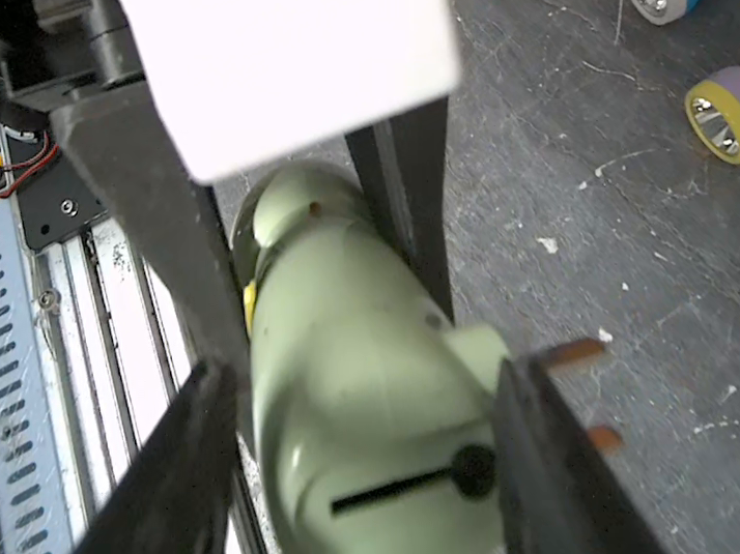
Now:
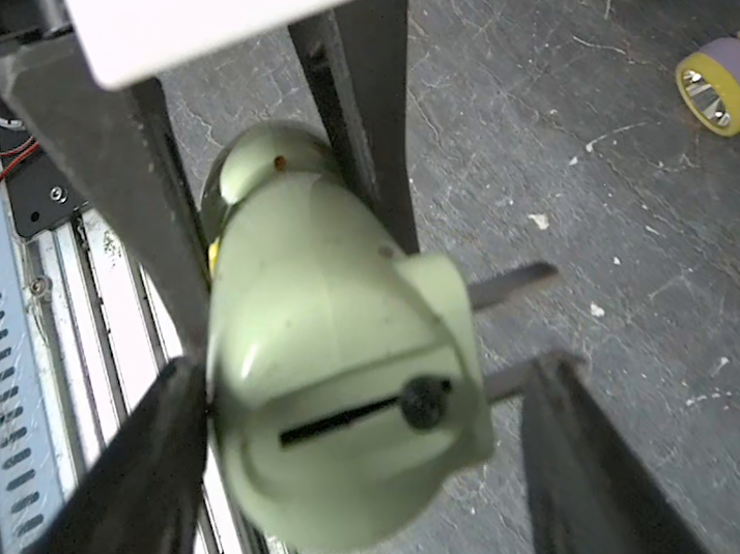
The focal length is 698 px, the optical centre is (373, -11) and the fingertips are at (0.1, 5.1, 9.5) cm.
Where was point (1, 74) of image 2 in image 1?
[59, 123]
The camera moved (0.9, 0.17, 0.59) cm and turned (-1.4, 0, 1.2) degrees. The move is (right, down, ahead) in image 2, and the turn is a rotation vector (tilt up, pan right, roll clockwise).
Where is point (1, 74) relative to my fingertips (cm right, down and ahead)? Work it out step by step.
In image 1: (59, 123)
Lens distortion: small
Corrected for the turn = (59, 123) rotated by (1.4, 0, -1.2) degrees = (63, 112)
Parallax in x = 63 - 1 = 62 px
Pixels from centre = 63 - 373 = -310 px
Depth = (focal length × move right - pixels from centre × move ahead) / parallax = (698 × 0.9 - (-310) × 0.59) / 62 = (628.2 - (-182.9)) / 62 = 811.1 / 62 = 13.1 cm
Right of the camera = (x - centre x) × depth / focal length = (1 - 373) × 13.1 / 698 = -7.0 cm
Down from the camera = (y - centre y) × depth / focal length = (74 - (-11)) × 13.1 / 698 = 1.6 cm
Offset = (right, down, depth) - fingertips = (-7.0, 1.6, 13.1) - (0.1, 5.1, 9.5) = (-7.1, -3.5, 3.6) cm
Between the fingers? no
